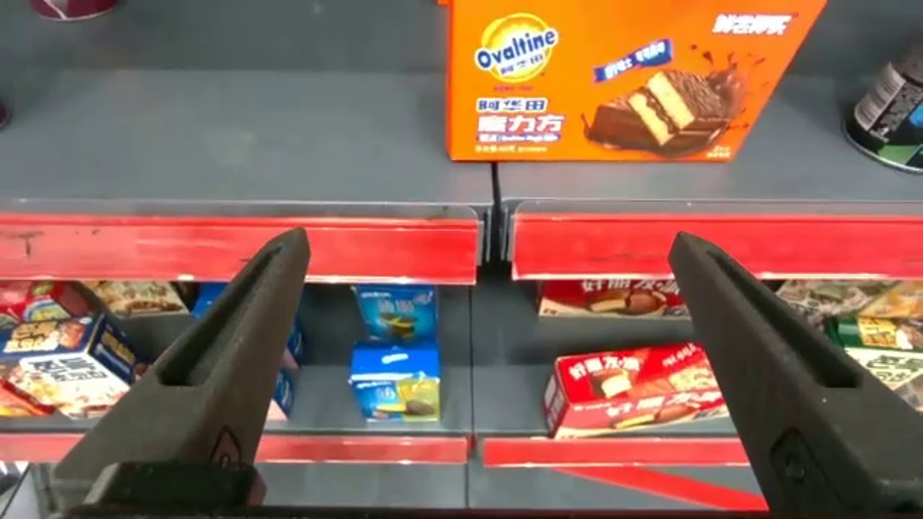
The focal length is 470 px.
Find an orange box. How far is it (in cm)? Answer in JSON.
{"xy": [594, 80], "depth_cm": 25.5}
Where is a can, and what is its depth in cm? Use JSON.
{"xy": [883, 124], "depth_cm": 28.1}
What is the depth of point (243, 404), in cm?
8.4
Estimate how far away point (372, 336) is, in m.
0.645
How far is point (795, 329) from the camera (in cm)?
8.8
